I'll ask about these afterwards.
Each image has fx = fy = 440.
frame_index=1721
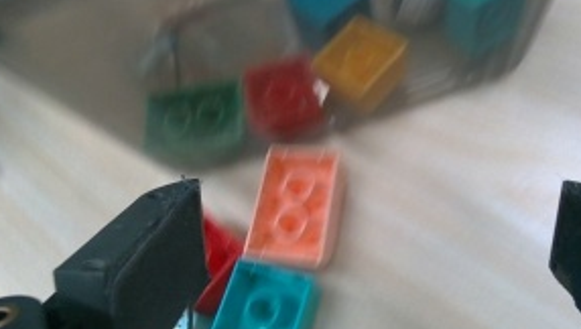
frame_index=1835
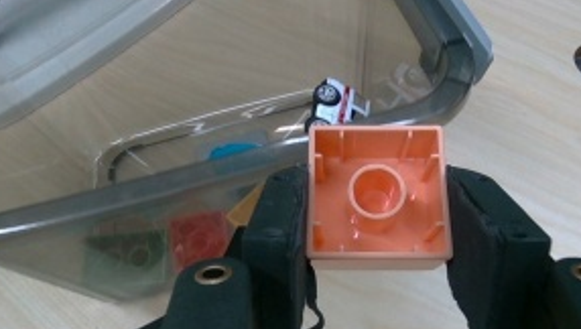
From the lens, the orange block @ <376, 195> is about 4.0 inches away.
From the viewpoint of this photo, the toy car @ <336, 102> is 10.9 inches away.
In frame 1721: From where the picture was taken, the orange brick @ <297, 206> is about 7.1 inches away.
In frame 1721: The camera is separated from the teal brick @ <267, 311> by 6.7 inches.
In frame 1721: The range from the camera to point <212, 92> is 6.7 inches.
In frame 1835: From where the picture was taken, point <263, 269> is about 2.9 inches away.
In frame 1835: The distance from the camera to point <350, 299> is 10.0 inches.
